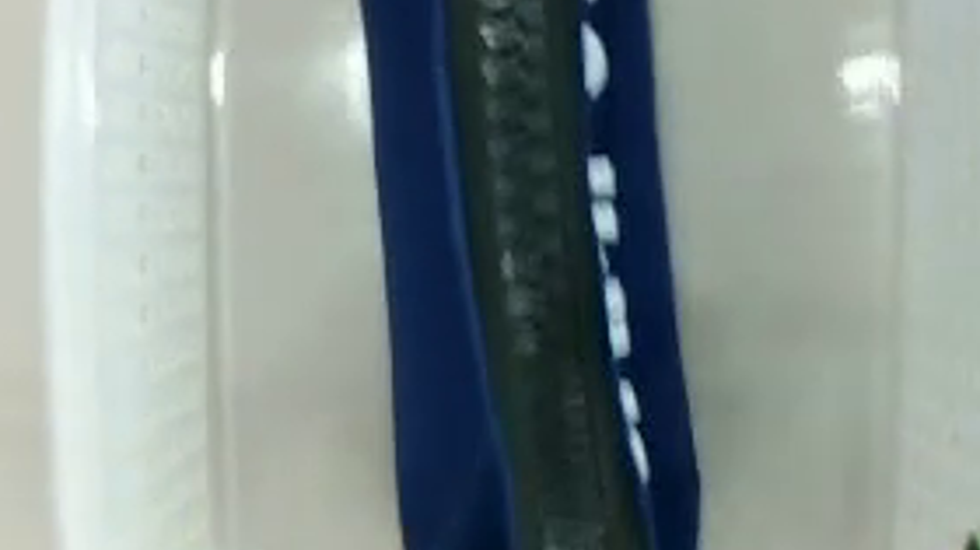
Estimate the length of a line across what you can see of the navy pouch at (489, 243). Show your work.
Physical size ~ 7.2 cm
Endpoints: (385, 254), (667, 226)
Size in the image = sqrt((667 - 385)**2 + (254 - 226)**2) = 283 px
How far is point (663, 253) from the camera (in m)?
0.329
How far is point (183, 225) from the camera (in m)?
0.318
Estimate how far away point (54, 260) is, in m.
0.262
